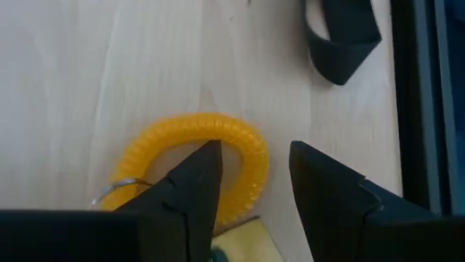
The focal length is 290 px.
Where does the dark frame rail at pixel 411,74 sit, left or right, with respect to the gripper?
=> right
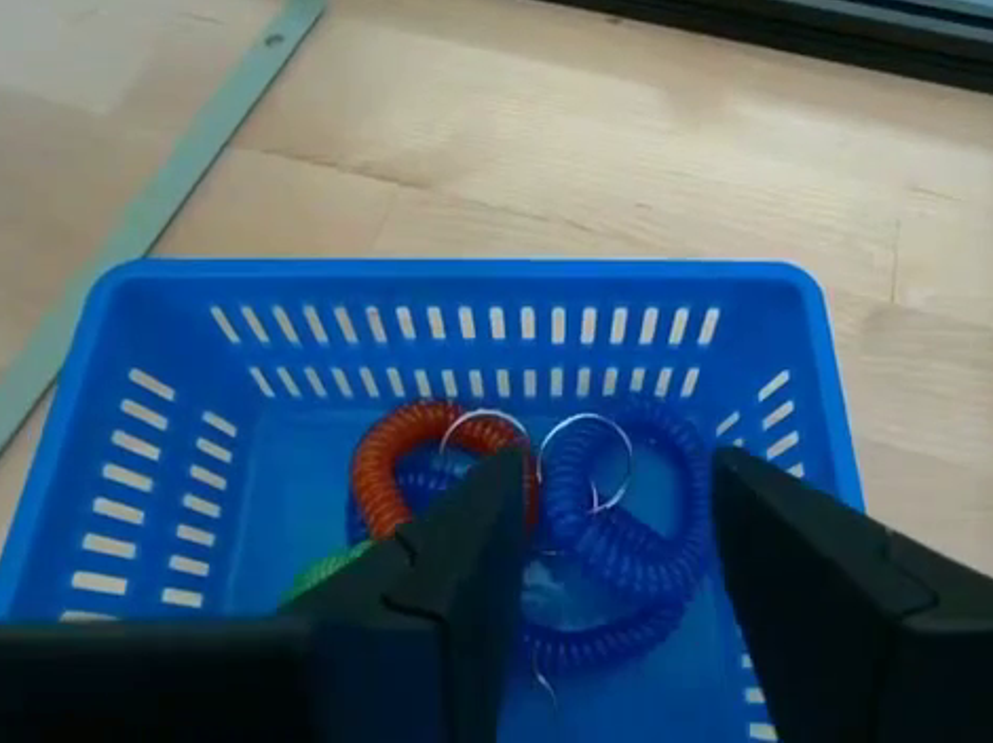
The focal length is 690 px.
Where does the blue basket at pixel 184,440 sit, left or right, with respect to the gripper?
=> left
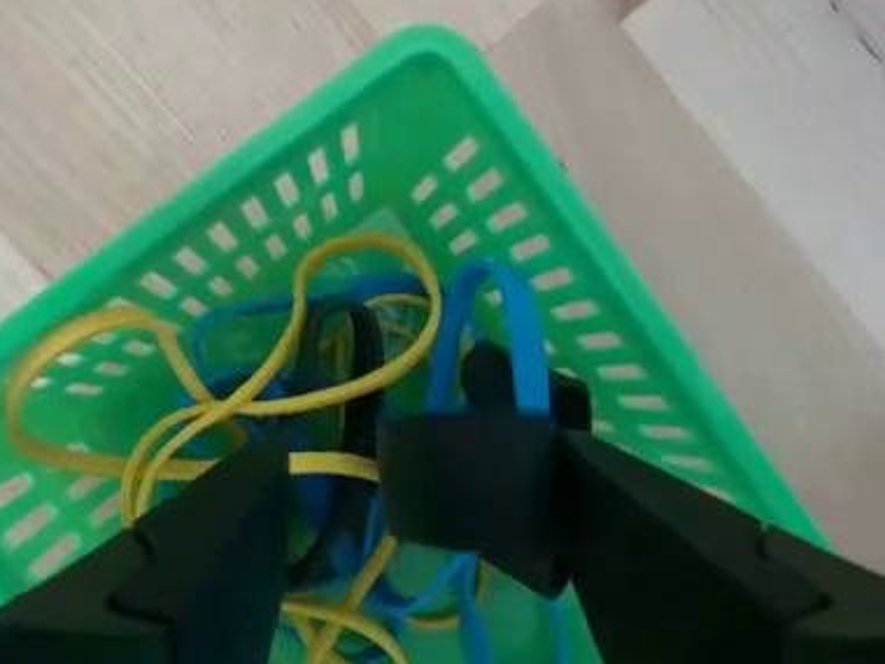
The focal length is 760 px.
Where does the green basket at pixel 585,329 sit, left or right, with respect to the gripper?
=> right
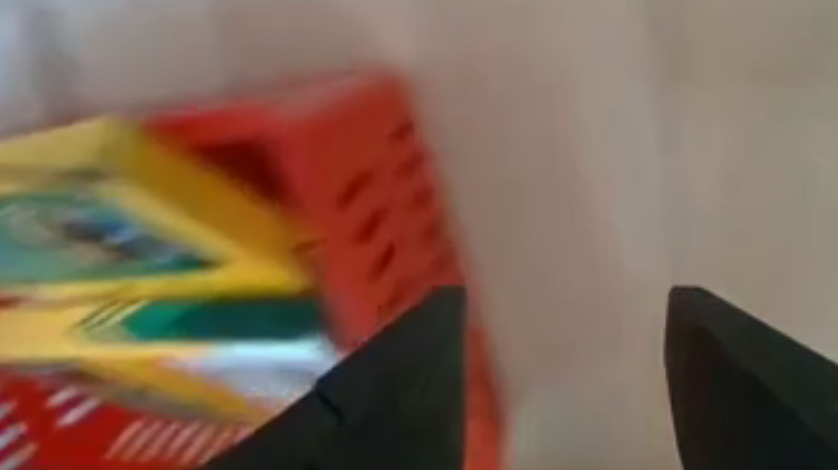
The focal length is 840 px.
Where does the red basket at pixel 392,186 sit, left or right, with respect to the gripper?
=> left
